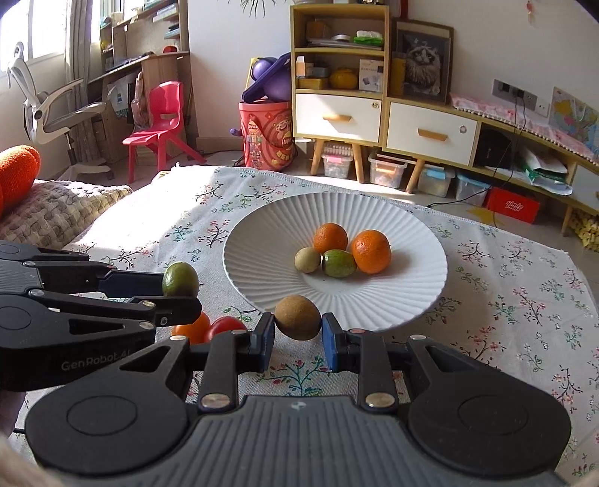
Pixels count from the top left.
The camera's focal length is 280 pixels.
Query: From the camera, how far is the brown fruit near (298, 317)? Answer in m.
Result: Roughly 0.137 meters from the viewpoint.
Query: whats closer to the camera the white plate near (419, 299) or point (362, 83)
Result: It looks like the white plate near (419, 299) is nearer.
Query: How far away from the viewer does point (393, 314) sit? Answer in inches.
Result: The camera is 7.8 inches from point (393, 314).
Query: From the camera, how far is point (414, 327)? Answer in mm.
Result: I'd say 233 millimeters.
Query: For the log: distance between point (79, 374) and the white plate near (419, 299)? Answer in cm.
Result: Just about 22.2 centimeters.
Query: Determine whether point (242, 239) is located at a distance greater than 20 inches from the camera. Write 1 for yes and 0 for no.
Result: 0
